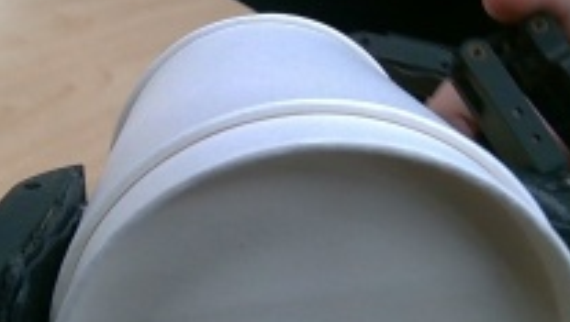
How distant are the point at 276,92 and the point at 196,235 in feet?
0.07

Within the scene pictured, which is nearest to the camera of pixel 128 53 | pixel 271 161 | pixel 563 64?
pixel 271 161

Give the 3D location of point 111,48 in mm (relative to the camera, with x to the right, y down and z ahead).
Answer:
(-128, -83, 433)

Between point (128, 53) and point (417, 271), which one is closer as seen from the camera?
point (417, 271)

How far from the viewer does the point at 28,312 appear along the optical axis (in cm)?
7.5

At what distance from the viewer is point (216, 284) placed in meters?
0.08

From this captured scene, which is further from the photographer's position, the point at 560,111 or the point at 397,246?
the point at 560,111

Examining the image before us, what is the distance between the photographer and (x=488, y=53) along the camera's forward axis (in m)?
0.21

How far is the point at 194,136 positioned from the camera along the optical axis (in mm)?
74

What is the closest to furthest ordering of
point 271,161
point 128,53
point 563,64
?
point 271,161 < point 563,64 < point 128,53

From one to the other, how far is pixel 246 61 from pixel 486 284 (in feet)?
0.16

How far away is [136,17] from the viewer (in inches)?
19.20

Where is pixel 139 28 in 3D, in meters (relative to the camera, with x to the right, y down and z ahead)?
(-0.117, -0.105, 0.474)

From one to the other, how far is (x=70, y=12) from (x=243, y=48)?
393 millimetres

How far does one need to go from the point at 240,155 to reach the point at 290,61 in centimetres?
3.1

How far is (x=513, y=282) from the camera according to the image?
80 mm

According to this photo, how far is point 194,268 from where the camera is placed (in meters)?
0.07

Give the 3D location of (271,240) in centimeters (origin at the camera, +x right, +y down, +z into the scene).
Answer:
(-0.2, 1.0, 7.5)

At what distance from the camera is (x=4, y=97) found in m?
0.34

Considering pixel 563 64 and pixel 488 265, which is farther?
pixel 563 64

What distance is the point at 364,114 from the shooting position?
7.6 cm

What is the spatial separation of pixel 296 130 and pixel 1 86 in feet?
1.08

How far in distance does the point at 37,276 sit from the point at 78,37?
0.39m
